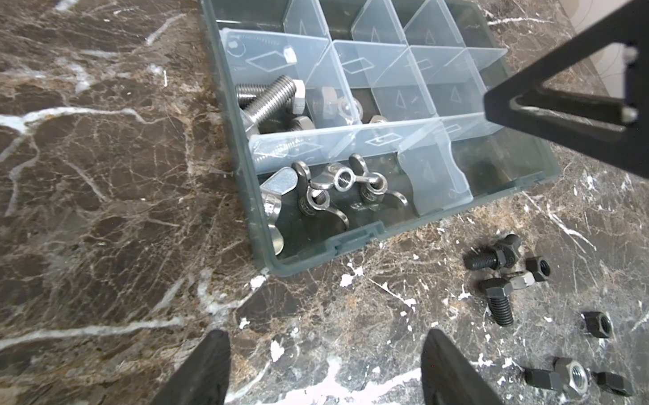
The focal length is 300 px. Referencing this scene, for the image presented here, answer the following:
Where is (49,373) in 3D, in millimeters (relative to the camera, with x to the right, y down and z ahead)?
(-128, 73, 146)

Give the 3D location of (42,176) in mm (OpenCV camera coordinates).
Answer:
(-153, -14, 162)

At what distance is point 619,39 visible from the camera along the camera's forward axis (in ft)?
0.358

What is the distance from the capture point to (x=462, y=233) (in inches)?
11.10

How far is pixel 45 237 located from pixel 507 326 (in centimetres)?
32.5

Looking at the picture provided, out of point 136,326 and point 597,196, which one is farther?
point 597,196

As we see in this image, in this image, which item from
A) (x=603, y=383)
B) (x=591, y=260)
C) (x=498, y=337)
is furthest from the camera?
(x=591, y=260)

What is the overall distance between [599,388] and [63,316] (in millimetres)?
432

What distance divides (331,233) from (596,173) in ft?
1.419

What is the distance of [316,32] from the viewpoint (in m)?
0.210

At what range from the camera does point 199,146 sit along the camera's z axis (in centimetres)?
20.1

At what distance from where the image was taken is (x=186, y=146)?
197mm

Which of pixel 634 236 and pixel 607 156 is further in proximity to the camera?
pixel 634 236

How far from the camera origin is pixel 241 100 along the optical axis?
8.19 inches

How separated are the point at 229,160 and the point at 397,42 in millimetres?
163

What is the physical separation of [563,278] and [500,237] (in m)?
0.092

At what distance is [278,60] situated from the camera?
0.202m

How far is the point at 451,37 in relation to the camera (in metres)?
0.273

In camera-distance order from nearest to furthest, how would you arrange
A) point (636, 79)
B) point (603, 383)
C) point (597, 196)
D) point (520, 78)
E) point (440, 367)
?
point (440, 367)
point (636, 79)
point (520, 78)
point (603, 383)
point (597, 196)

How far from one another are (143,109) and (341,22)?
0.189 m

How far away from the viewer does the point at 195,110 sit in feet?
0.676

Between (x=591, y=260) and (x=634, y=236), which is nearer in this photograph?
(x=591, y=260)

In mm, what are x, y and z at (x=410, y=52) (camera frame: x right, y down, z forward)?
(68, -112, 230)
